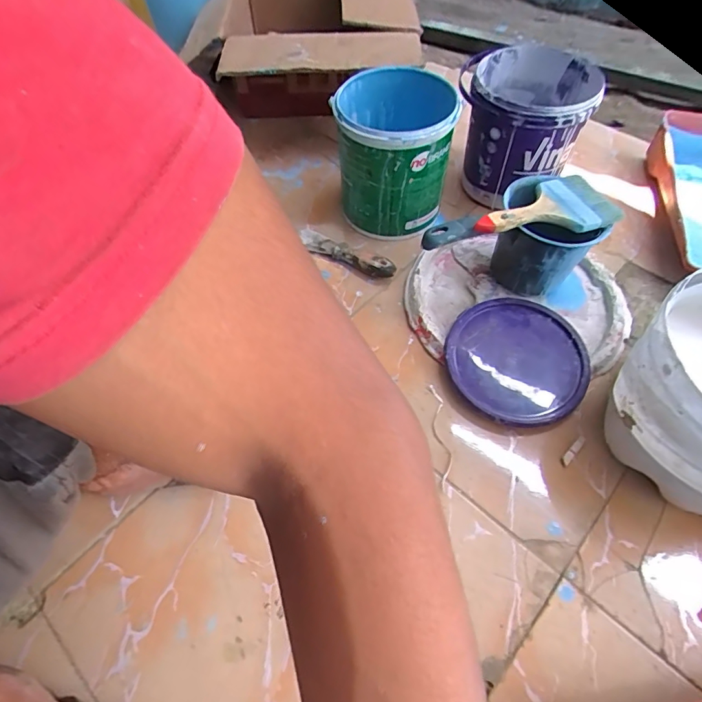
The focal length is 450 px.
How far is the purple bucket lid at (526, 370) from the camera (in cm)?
58.5
